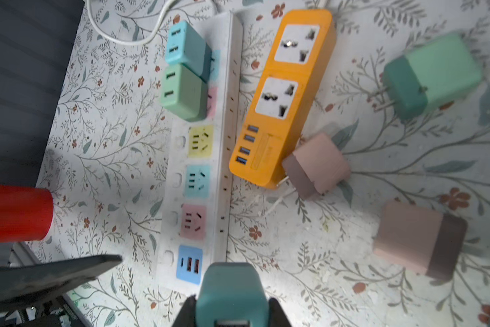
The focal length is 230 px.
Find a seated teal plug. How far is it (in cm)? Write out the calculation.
Pixel: (188, 50)
Edges: (168, 38), (210, 59)
Apparent size = √((210 - 168)² + (59 - 38)²) = 47 px
Real size ≈ 4.8 cm
Distance = focal length · real size / apparent size = 230 · 4.8 / 47 = 23.5 cm
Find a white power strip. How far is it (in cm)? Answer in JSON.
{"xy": [192, 246], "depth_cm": 24.3}
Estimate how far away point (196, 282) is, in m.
0.23
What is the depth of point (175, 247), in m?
0.26
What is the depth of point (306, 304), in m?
0.21
